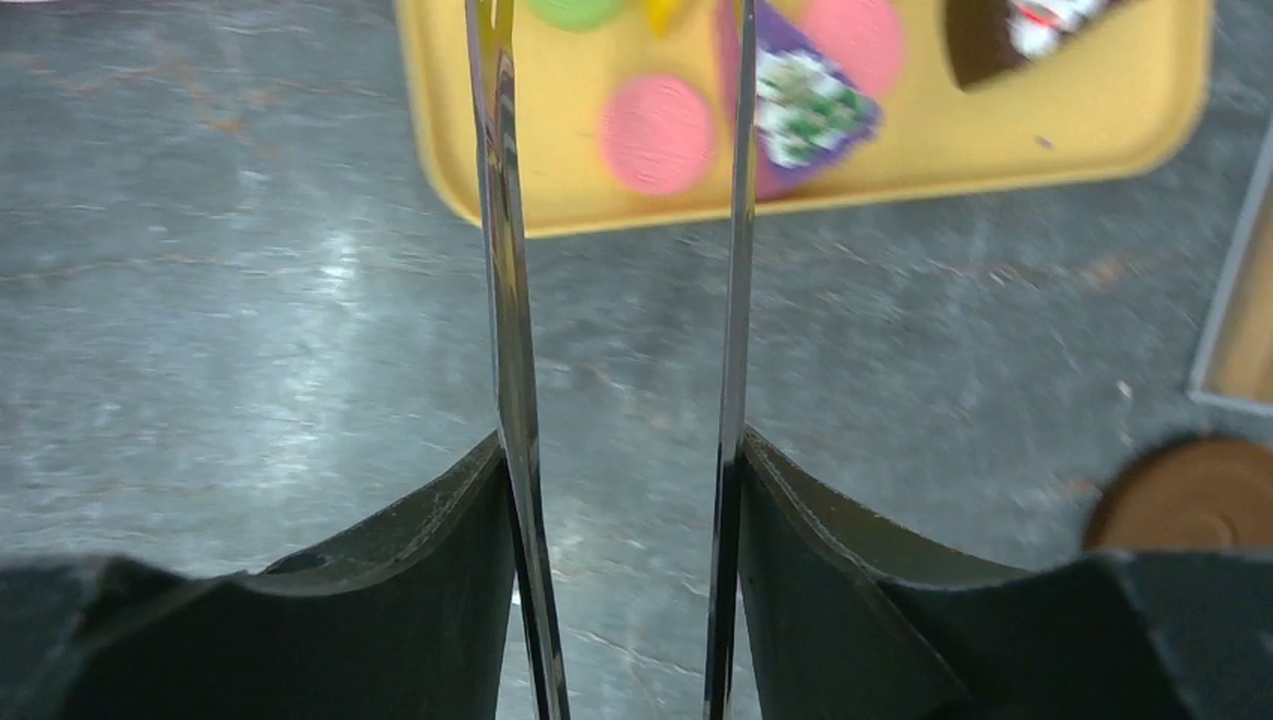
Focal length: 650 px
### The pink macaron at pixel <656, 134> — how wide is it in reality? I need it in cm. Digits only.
4.3

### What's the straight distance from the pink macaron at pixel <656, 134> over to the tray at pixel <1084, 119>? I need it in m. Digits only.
0.181

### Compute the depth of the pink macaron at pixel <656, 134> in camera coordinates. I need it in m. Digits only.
0.241

